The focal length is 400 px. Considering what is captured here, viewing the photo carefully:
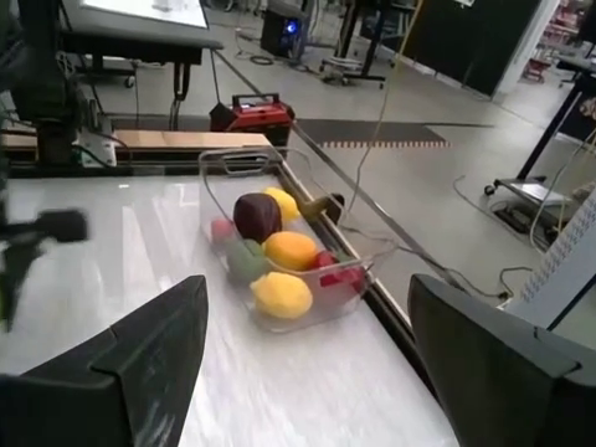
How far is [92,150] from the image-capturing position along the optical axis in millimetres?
626

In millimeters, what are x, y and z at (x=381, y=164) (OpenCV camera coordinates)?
(600, -426, 2978)

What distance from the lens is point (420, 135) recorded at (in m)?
3.664

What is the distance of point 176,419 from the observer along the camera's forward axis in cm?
8.1

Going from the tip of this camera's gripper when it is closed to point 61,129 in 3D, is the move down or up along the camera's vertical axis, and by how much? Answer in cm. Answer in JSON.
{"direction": "up", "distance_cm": 15.8}

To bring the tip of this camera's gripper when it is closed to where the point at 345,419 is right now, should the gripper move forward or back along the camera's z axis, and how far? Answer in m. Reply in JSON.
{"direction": "forward", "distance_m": 0.282}

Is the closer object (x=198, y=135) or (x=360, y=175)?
(x=198, y=135)

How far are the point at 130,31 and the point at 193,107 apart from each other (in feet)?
7.258

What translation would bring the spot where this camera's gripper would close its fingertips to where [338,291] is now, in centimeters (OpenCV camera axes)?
(4.4, 6.0, 36.7)

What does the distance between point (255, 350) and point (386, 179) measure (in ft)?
8.184

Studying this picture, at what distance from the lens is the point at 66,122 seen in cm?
55.8

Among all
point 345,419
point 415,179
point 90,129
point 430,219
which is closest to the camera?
point 345,419

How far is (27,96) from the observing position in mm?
509

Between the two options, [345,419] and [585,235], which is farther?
[585,235]

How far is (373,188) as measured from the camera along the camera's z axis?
265.2 cm

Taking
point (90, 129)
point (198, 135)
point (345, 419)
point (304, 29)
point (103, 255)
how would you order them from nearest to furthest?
point (345, 419) < point (103, 255) < point (90, 129) < point (198, 135) < point (304, 29)

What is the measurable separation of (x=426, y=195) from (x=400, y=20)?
309.0 cm

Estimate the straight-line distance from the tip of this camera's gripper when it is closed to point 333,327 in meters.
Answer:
0.396

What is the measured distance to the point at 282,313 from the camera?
45.8 centimetres

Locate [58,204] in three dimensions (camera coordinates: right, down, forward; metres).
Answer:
(-0.345, -0.028, 0.555)

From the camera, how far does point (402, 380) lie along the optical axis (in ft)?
1.463

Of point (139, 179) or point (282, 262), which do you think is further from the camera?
point (139, 179)

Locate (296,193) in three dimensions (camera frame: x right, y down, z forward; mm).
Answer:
(-5, -52, 694)

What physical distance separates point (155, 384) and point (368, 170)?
285.5 cm

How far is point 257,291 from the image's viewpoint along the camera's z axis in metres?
0.471

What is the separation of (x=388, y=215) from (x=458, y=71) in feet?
11.972

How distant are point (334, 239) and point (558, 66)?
2.561 m
